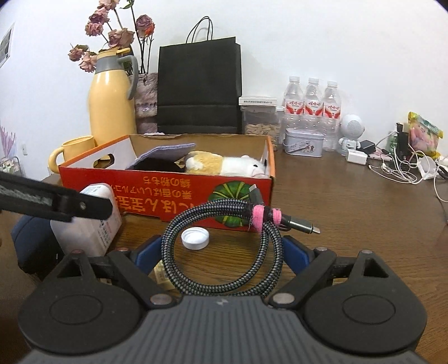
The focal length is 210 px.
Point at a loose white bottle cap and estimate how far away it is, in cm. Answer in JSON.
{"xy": [195, 238], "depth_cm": 21.8}
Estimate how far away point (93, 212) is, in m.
0.128
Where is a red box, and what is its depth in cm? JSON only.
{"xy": [168, 190], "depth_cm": 23.4}
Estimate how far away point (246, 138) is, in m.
0.415
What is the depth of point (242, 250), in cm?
21.4
